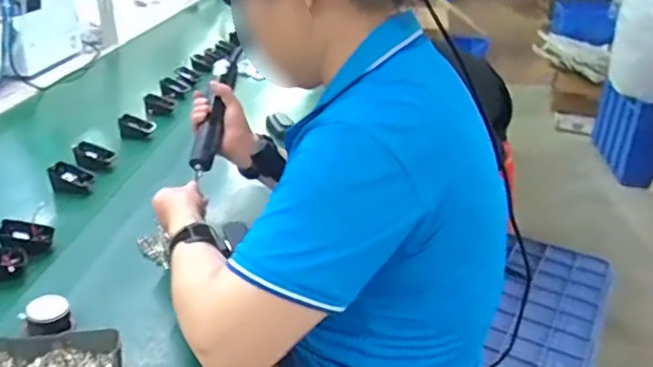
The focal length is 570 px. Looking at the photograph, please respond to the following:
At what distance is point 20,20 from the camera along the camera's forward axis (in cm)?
143.7

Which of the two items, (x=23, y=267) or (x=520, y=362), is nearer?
(x=23, y=267)

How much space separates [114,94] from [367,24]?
144.4 centimetres

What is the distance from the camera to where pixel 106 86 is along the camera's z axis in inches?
72.44

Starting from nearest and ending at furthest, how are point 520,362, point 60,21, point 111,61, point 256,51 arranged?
point 256,51 < point 520,362 < point 60,21 < point 111,61

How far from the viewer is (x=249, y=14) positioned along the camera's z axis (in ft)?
2.168

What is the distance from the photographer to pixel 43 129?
1.431 metres

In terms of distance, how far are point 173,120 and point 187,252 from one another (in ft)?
2.120

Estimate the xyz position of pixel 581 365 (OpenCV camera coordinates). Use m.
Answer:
(0.504, 0.360, 1.154)

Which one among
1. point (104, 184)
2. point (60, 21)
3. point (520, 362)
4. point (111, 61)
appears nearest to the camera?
point (104, 184)

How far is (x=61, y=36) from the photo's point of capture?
1585mm

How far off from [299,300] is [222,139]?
0.394 metres

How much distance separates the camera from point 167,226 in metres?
0.686

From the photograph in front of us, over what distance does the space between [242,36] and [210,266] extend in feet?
0.946

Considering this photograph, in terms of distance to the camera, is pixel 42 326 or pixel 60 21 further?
pixel 60 21

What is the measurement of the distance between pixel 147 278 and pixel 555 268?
106.6cm

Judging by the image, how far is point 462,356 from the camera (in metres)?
0.648

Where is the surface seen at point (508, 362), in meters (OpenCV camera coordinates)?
(0.358, 0.354, 1.141)

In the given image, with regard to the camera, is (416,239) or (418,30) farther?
(418,30)

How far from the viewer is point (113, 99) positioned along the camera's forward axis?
186.1cm

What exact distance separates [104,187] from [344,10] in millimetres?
569

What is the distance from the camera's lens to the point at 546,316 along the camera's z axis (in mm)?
1272

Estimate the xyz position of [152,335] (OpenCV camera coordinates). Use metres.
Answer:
(-0.198, 0.173, 0.638)
